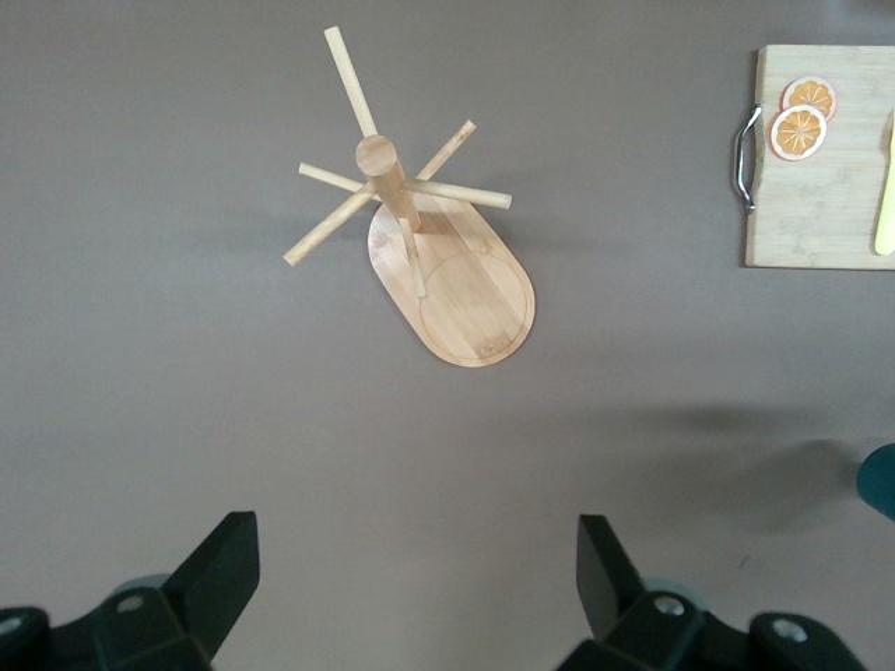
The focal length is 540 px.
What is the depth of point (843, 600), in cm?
65.0
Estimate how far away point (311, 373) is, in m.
0.623
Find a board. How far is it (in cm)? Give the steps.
Location: (813, 220)
Edge pixels: (819, 267), (824, 46)
Span in the image = sqrt((824 - 819)^2 + (267 - 46)^2) = 221 px
Actual span: about 23.7 cm
Distance from the camera = focal length * actual span / span in the image = 540 * 23.7 / 221 = 57.9 cm
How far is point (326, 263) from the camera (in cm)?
61.3
